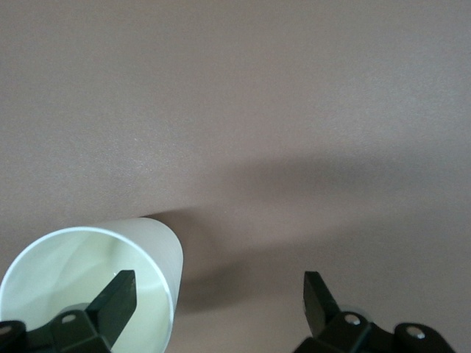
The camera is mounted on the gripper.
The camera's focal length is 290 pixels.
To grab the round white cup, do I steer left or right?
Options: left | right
left

